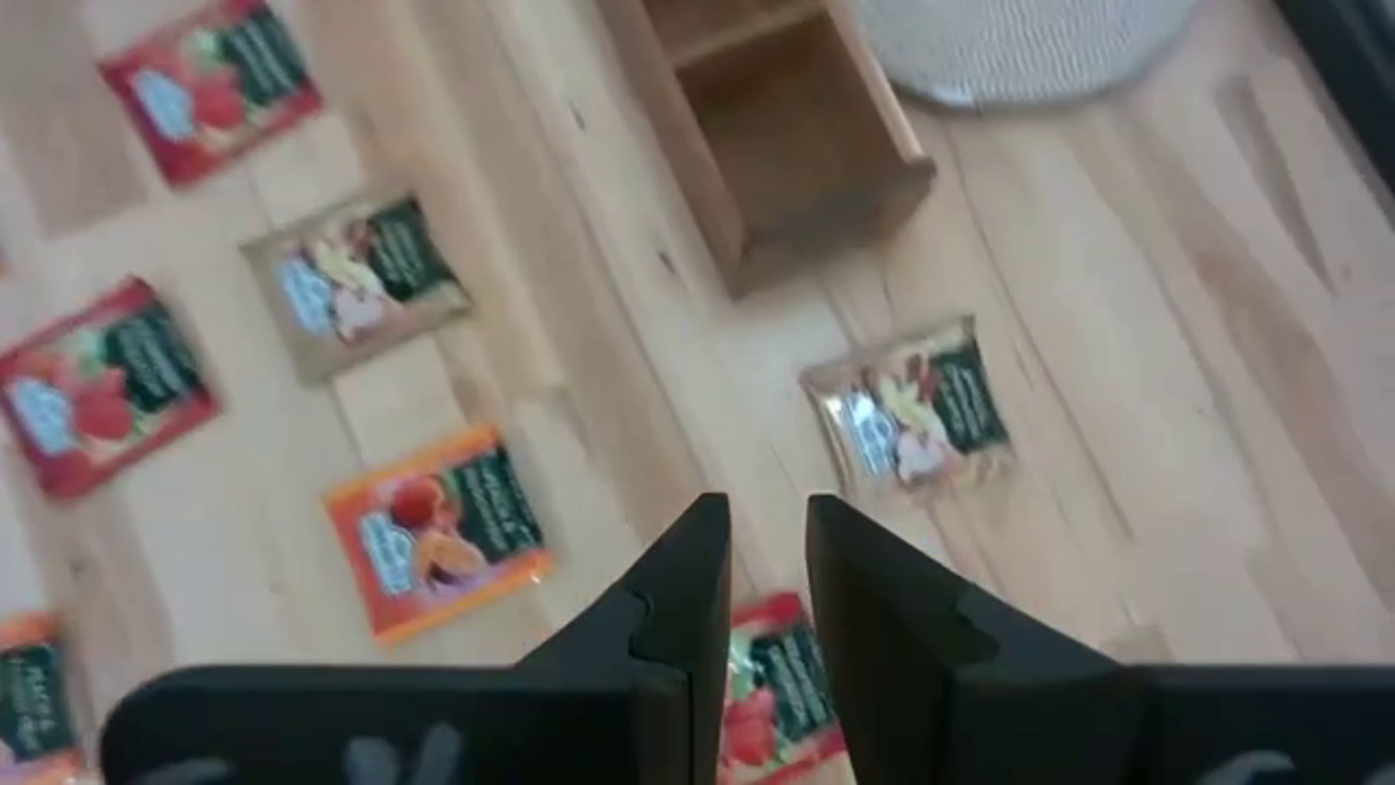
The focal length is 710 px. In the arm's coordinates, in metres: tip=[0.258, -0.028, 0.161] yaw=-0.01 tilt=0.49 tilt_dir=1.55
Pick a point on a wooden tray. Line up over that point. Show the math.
Wooden tray: at (792, 149)
Spot straight below the gripper: (725, 503)
Error right in the picture: about 0.029 m
Error up in the picture: about 0.148 m
Picture right, in the arm's axes = (cos(yaw), sin(yaw)) = (cos(-0.01), sin(-0.01)) = (1.000, -0.010)
Picture up, in the arm's axes = (-sin(yaw), cos(yaw)) = (0.010, 1.000)
Move = error right * picture right + error up * picture up = 0.029 * (1.000, -0.010) + 0.148 * (0.010, 1.000) = (0.030, 0.148) m
Goal = tip + move = (0.258, -0.028) + (0.030, 0.148) = (0.288, 0.120) m
Distance to move = sqrt(0.030^2 + 0.148^2) = 0.151 m
Lined up to begin with (within 0.02 m)? 0.151 >= 0.02, so no
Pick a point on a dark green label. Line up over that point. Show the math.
Dark green label: at (35, 722)
Spot straight below the gripper: (725, 503)
Error right in the picture: about -0.266 m
Error up in the picture: about -0.085 m
Picture right, in the arm's axes = (cos(yaw), sin(yaw)) = (cos(-0.01), sin(-0.01)) = (1.000, -0.010)
Picture up, in the arm's axes = (-sin(yaw), cos(yaw)) = (0.010, 1.000)
Move = error right * picture right + error up * picture up = -0.266 * (1.000, -0.010) + (-0.085) * (0.010, 1.000) = (-0.267, -0.082) m
Goal = tip + move = (0.258, -0.028) + (-0.267, -0.082) = (-0.009, -0.110) m
Distance to move = sqrt((-0.267)^2 + (-0.082)^2) = 0.279 m
Lined up to begin with (within 0.02 m)? 0.279 >= 0.02, so no
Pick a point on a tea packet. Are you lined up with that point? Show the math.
Tea packet: at (903, 395)
Spot straight below the gripper: (725, 503)
Error right in the picture: about 0.074 m
Error up in the picture: about 0.044 m
Picture right, in the arm's axes = (cos(yaw), sin(yaw)) = (cos(-0.01), sin(-0.01)) = (1.000, -0.010)
Picture up, in the arm's axes = (-sin(yaw), cos(yaw)) = (0.010, 1.000)
Move = error right * picture right + error up * picture up = 0.074 * (1.000, -0.010) + 0.044 * (0.010, 1.000) = (0.074, 0.043) m
Goal = tip + move = (0.258, -0.028) + (0.074, 0.043) = (0.332, 0.015) m
Distance to move = sqrt(0.074^2 + 0.043^2) = 0.086 m
Lined up (within 0.02 m)? 0.086 >= 0.02, so no
